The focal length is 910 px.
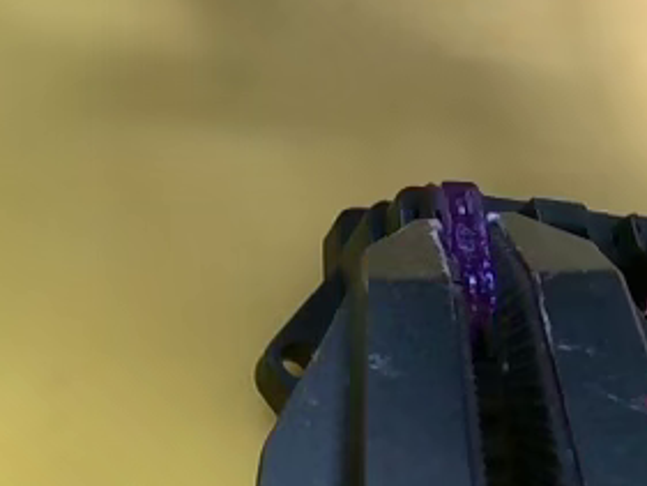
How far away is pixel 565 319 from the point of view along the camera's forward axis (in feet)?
0.242

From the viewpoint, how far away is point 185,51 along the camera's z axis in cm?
15.3

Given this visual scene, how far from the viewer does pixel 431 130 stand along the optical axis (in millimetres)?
160

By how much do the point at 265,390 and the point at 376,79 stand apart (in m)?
0.069

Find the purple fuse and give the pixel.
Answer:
(457,238)

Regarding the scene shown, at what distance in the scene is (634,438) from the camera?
64 millimetres

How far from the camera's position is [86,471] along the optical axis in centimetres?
10.8

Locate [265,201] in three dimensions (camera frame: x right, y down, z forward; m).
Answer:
(-0.008, -0.007, 0.138)

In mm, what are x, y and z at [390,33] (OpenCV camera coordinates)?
(13, -41, 173)

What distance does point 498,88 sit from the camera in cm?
17.2

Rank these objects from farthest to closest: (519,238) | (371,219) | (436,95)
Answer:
(436,95) > (371,219) > (519,238)

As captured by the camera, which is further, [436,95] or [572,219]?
[436,95]

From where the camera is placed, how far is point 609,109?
179mm

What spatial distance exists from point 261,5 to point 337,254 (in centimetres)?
6.2

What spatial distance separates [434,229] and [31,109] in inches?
2.80

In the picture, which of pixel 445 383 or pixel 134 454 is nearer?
pixel 445 383

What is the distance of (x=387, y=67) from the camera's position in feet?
0.545
